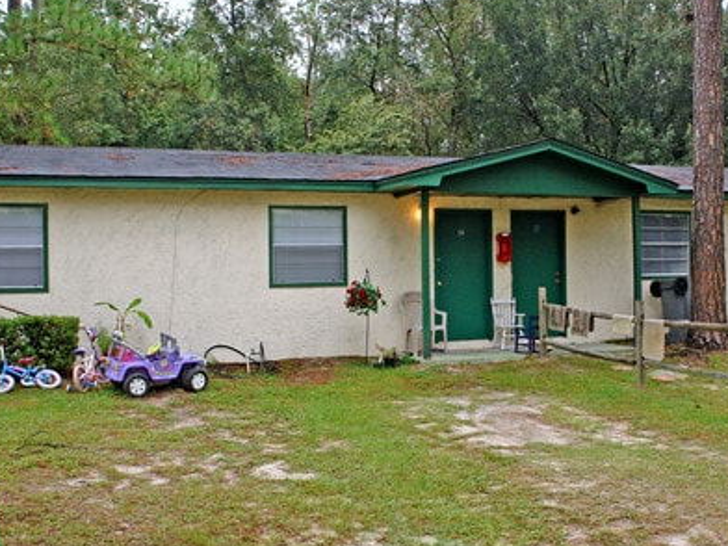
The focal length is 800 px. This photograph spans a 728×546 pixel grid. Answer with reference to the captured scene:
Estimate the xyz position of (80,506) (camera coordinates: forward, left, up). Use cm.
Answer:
(468, 161, -133)

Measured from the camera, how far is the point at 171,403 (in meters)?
8.06

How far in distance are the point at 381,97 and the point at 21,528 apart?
903 inches

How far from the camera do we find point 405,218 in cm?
1115

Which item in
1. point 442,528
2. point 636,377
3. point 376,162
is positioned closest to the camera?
point 442,528

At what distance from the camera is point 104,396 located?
8.42 metres

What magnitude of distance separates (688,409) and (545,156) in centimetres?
434

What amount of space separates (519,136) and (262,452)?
1974 cm

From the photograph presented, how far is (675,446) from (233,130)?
1732 centimetres

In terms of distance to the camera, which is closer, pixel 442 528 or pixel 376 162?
pixel 442 528

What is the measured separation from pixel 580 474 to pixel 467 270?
6.45m

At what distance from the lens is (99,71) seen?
19.2 metres

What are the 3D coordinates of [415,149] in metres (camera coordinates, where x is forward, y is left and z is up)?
(25.80, -1.66, 4.00)

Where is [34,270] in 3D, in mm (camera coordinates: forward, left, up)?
(9849, 3959, 37)

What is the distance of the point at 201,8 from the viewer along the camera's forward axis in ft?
81.7

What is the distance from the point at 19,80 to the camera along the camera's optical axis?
1458 centimetres

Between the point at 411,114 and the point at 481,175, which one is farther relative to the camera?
the point at 411,114

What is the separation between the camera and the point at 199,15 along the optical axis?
2417cm

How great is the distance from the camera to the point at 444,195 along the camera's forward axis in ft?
36.2

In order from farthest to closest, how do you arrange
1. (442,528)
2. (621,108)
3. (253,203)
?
(621,108) > (253,203) > (442,528)

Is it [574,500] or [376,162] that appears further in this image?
[376,162]

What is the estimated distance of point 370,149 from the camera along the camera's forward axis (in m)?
22.5

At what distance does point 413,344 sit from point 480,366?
1191mm
